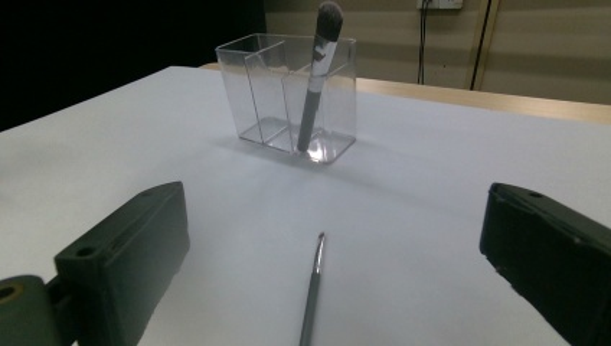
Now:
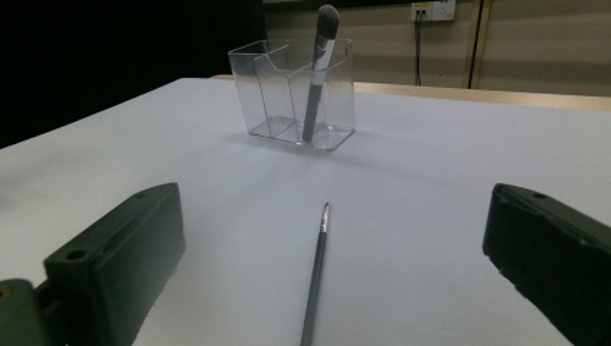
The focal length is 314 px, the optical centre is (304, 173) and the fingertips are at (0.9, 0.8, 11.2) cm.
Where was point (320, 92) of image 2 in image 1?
[318, 100]
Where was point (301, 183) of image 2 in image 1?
[294, 203]
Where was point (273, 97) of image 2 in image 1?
[265, 100]
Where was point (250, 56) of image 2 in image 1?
[239, 55]
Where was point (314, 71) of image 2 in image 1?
[312, 76]
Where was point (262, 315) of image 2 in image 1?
out of view
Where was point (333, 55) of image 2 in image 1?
[334, 59]
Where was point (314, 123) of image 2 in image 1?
[311, 131]
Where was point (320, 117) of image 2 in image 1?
[318, 123]
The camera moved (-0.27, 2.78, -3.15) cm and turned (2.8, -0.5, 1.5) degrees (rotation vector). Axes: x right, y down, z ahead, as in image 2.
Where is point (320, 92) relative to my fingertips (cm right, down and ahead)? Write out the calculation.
Match in image 1: (318, 100)
Lens distortion: small
With the camera's turn undone = (318, 100) rotated by (-2.8, 0.5, -1.5) degrees = (319, 116)
Parallax in y = 116 - 92 = 24 px
Pixels from centre = 116 - 173 = -57 px
Depth = (focal length × move down - pixels from centre × move ahead) / parallax = (314 × 2.78 - (-57) × (-3.15)) / 24 = (872.92 - 179.55) / 24 = 693.37 / 24 = 28.9 cm
Right of the camera = (x - centre x) × depth / focal length = (320 - 304) × 28.9 / 314 = 1.5 cm
Down from the camera = (y - centre y) × depth / focal length = (92 - 173) × 28.9 / 314 = -7.5 cm
From the fingertips = (right, down, depth) - fingertips = (1.5, -7.5, 28.9) - (0.9, 0.8, 11.2) = (0.6, -8.3, 17.7) cm
Between the fingers? no
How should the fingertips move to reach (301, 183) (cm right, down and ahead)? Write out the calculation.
Match in image 1: (294, 203)
Lens distortion: small
With the camera's turn undone = (294, 203) rotated by (-2.8, 0.5, -1.5) degrees = (298, 219)
Parallax in y = 219 - 183 = 36 px
Pixels from centre = 219 - 173 = 46 px
Depth = (focal length × move down - pixels from centre × move ahead) / parallax = (314 × 2.78 - 46 × (-3.15)) / 36 = (872.92 - (-144.9)) / 36 = 1017.82 / 36 = 28.3 cm
Right of the camera = (x - centre x) × depth / focal length = (301 - 304) × 28.3 / 314 = -0.3 cm
Down from the camera = (y - centre y) × depth / focal length = (183 - 173) × 28.3 / 314 = 0.9 cm
From the fingertips = (right, down, depth) - fingertips = (-0.3, 0.9, 28.3) - (0.9, 0.8, 11.2) = (-1.2, 0.1, 17.1) cm
Between the fingers? no
